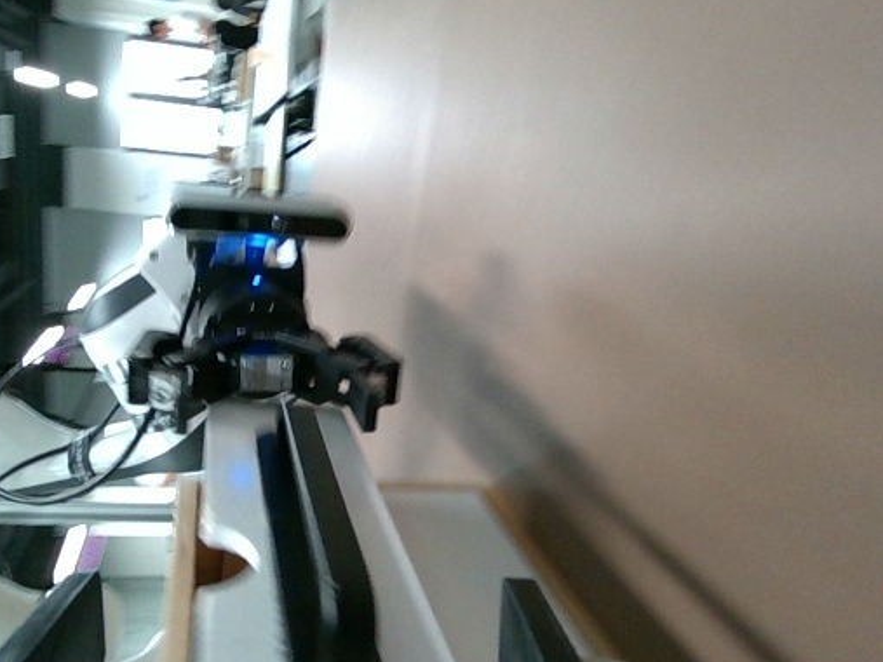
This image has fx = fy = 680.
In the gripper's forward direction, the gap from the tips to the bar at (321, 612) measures 2cm.
